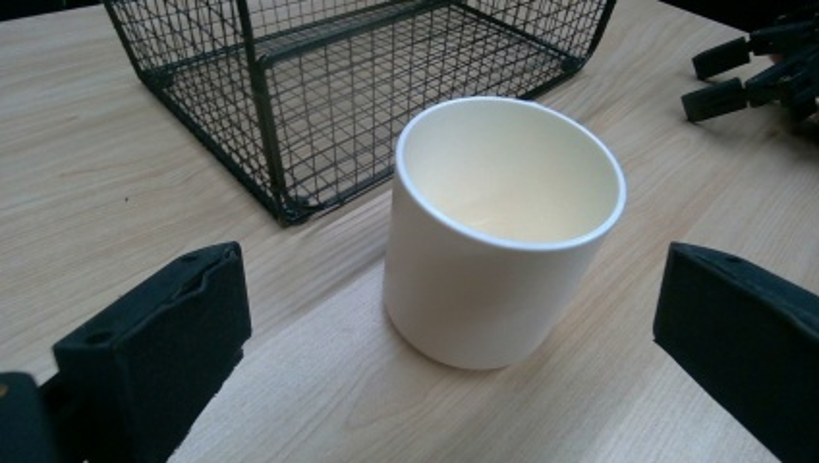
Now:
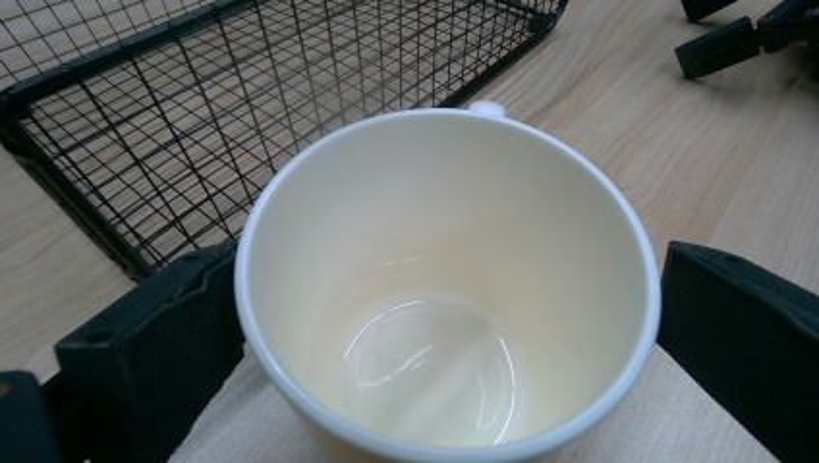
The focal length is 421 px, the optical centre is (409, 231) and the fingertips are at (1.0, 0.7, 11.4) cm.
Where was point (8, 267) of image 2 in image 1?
[165, 186]
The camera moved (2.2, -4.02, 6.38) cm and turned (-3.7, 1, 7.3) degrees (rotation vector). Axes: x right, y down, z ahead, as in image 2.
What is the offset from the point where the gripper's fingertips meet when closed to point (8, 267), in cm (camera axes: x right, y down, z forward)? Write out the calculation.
Same point in image 1: (165, 186)
Lens distortion: small
With the camera's turn undone = (165, 186) rotated by (3.7, -1, -7.3) degrees = (148, 190)
Parallax in x = 148 - 8 = 140 px
Pixels from centre = 148 - 409 = -261 px
Depth = (focal length · move right - pixels from centre · move ahead) / parallax = (421 · 2.2 - (-261) · 6.38) / 140 = (926.2 - (-1665.18)) / 140 = 2591.38 / 140 = 18.5 cm
Right of the camera ≈ -17.8 cm
Down from the camera ≈ 1.6 cm
From the fingertips = (right, down, depth) - fingertips = (-17.8, 1.6, 18.5) - (1.0, 0.7, 11.4) = (-18.8, 0.9, 7.1) cm
Between the fingers? no
